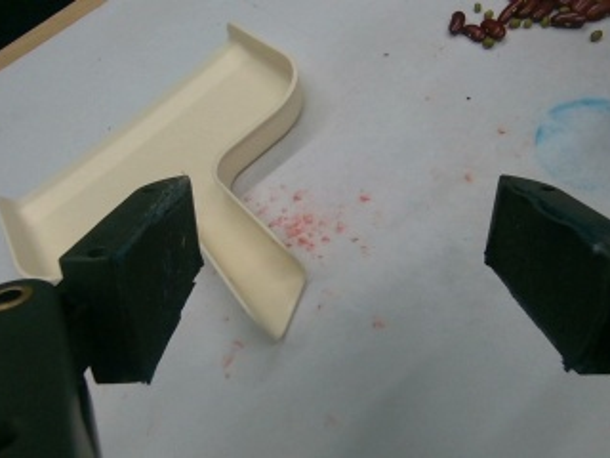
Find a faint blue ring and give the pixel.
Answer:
[597,144]

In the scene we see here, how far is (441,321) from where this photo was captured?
14.9cm

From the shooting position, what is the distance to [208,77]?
0.864 ft

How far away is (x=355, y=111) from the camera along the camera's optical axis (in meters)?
0.215

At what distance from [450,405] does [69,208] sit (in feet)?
0.730

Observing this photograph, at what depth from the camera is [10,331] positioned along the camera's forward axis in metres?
0.064

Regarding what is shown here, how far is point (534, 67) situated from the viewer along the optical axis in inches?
7.67

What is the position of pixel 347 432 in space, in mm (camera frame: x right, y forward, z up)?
(15, 140, -69)

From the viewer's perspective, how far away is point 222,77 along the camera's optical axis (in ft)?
0.855

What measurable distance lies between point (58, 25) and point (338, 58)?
32.2cm

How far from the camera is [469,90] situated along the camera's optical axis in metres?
0.200

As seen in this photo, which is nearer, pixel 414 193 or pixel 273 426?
pixel 273 426

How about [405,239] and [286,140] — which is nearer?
[405,239]

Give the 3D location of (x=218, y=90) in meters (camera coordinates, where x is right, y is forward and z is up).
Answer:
(-0.053, 0.255, 0.084)

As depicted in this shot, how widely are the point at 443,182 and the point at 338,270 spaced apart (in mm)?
60

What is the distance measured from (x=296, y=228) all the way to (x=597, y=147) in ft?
0.430

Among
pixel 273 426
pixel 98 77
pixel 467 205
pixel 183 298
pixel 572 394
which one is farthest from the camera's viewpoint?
pixel 98 77

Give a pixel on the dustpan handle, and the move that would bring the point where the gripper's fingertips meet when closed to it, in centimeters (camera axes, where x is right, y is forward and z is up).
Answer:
(252, 258), offset (-3.3, 7.9, -1.8)

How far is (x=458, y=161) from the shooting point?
181 mm
